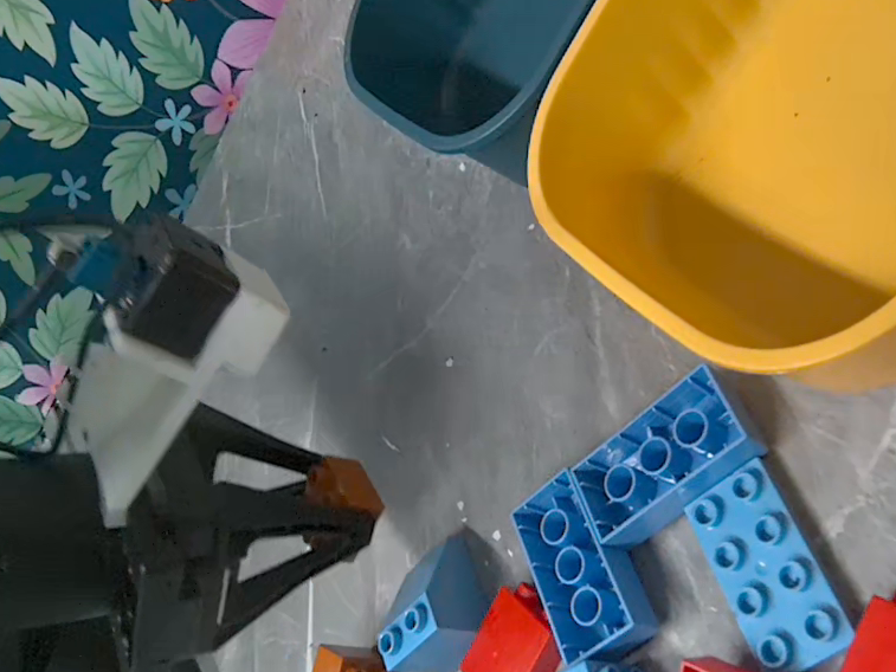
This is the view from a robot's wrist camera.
The real-world width of the light blue lego @ (x=785, y=605) is close to 1.2 inches.
